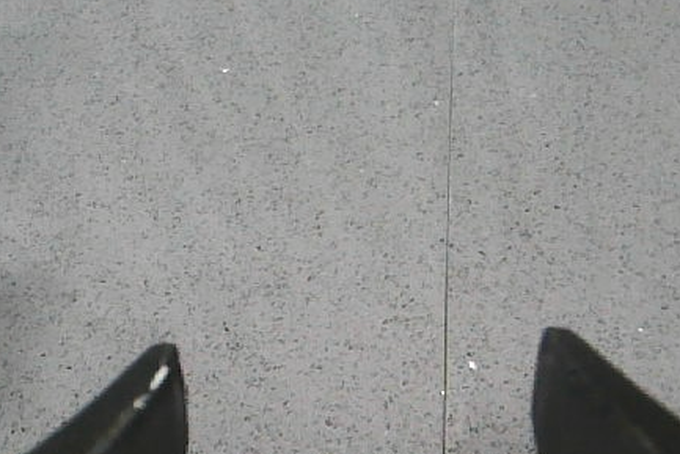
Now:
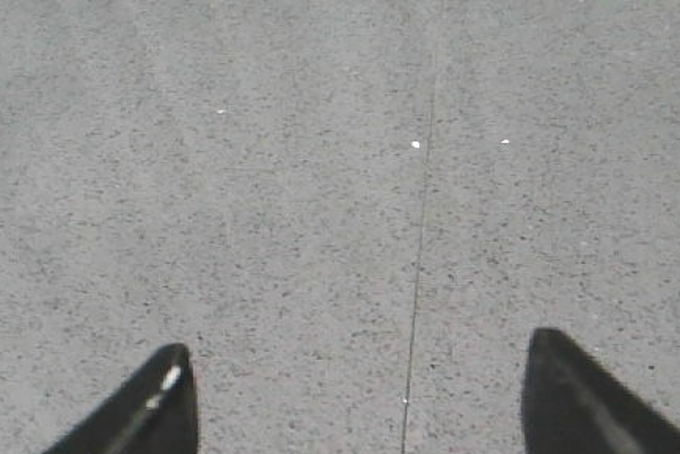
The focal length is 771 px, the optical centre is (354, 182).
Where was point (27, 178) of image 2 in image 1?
[29, 155]
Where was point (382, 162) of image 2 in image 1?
[402, 124]
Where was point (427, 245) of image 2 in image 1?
[456, 219]
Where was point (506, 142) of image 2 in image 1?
[534, 96]
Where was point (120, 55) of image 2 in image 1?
[111, 8]
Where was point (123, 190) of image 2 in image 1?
[131, 166]
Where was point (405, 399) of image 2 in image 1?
[443, 391]
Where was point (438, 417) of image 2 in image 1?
[478, 409]
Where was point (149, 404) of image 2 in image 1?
on the gripper
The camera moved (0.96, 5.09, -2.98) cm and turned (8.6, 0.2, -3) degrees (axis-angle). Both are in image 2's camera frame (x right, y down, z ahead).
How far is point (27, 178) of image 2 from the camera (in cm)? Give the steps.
In image 1: (29, 155)
Lens distortion: small
With the camera's turn undone = (29, 155) rotated by (-8.6, -0.2, 3) degrees = (23, 254)
Parallax in y = 254 - 178 = 76 px
Pixels from centre = 254 - 182 = 72 px
Depth = (focal length * move down - pixels from centre * move ahead) / parallax = (771 * 5.09 - 72 * (-2.98)) / 76 = (3924.39 - (-214.56)) / 76 = 4138.95 / 76 = 54.5 cm
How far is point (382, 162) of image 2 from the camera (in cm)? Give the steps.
In image 1: (402, 124)
Lens distortion: small
With the camera's turn undone = (402, 124) rotated by (-8.6, -0.2, 3) degrees = (399, 242)
Parallax in y = 242 - 162 = 80 px
Pixels from centre = 242 - 182 = 60 px
Depth = (focal length * move down - pixels from centre * move ahead) / parallax = (771 * 5.09 - 60 * (-2.98)) / 80 = (3924.39 - (-178.8)) / 80 = 4103.19 / 80 = 51.3 cm
